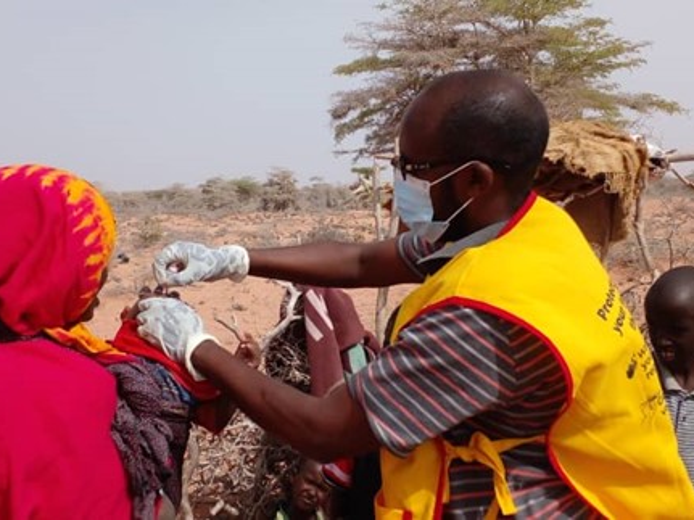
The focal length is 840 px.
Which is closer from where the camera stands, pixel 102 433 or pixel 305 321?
pixel 102 433

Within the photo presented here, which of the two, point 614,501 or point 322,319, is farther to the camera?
point 322,319

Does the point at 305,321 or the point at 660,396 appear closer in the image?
the point at 660,396

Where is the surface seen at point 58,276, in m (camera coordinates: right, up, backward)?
(-0.51, -0.03, -1.47)

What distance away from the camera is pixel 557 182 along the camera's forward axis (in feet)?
13.1

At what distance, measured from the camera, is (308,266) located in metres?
2.20

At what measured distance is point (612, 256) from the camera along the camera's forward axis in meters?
12.1

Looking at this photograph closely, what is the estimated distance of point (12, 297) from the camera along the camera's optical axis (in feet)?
4.71

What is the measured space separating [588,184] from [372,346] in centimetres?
152

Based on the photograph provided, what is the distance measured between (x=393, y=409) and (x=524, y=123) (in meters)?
0.53

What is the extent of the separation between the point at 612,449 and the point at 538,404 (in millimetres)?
179

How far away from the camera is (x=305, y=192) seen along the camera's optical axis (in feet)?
107

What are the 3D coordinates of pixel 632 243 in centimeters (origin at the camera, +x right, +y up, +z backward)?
(407, 23, -1222)

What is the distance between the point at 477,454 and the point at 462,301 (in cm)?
31

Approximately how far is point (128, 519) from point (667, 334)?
1.86 metres

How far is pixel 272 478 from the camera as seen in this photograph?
340 cm

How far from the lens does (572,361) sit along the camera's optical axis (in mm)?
1282

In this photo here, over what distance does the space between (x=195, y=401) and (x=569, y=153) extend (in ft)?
8.59

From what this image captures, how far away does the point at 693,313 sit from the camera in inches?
106

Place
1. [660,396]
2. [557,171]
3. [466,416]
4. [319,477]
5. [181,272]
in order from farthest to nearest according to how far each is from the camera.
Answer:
[557,171], [319,477], [181,272], [660,396], [466,416]

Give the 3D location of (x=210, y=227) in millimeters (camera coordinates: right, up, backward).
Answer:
(-3151, 741, -19145)

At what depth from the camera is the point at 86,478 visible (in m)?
1.44

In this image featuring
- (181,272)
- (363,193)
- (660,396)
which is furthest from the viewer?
(363,193)
